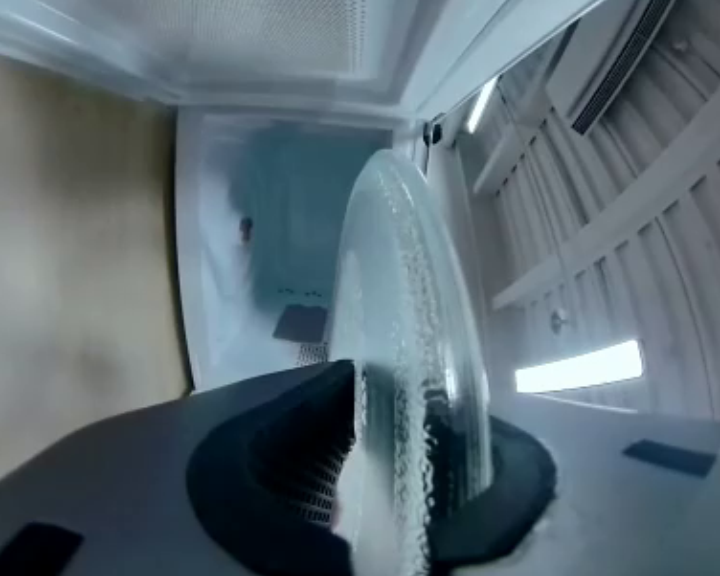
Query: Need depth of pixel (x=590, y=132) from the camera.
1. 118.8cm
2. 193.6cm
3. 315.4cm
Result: 2
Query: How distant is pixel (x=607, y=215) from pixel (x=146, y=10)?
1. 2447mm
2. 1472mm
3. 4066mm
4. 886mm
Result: 1
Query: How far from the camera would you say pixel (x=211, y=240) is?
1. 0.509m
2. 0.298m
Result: 2
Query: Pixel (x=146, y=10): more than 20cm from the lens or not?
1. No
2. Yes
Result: 1
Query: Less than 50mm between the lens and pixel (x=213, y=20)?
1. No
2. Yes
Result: 1
